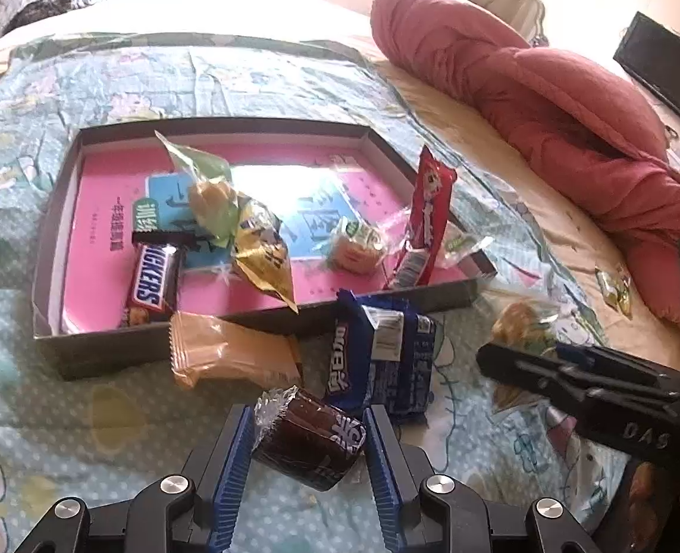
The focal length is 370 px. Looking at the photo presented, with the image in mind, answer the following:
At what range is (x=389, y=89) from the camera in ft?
2.025

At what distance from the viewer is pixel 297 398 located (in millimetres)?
106

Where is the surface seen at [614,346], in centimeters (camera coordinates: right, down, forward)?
(31.9, 6.7, 33.2)

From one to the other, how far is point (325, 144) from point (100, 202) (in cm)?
23.5

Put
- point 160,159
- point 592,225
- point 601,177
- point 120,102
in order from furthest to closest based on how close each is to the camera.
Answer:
point 592,225 → point 601,177 → point 120,102 → point 160,159

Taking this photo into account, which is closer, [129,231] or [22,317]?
[22,317]

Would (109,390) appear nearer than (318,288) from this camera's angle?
Yes

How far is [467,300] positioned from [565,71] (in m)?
0.641

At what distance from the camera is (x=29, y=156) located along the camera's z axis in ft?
0.794

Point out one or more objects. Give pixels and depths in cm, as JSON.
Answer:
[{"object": "blue packet", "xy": [381, 364], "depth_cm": 17.8}, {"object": "red quilt", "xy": [557, 114], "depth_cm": 63.6}, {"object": "pink floor", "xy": [93, 245], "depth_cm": 20.2}, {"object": "yellow packet", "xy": [262, 261], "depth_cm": 17.1}, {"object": "small sweet", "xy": [613, 284], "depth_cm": 42.3}, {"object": "red stick pack", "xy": [429, 222], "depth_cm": 24.0}]

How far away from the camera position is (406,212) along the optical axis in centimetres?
29.8

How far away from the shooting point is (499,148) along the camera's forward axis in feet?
2.118

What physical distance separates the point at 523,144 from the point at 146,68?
709 millimetres

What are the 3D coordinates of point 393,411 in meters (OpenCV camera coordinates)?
(0.029, 0.070, 0.183)

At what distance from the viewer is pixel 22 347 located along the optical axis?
14.4cm

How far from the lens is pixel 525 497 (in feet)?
0.582

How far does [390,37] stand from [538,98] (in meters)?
0.366

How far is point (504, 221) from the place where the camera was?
41.5 cm
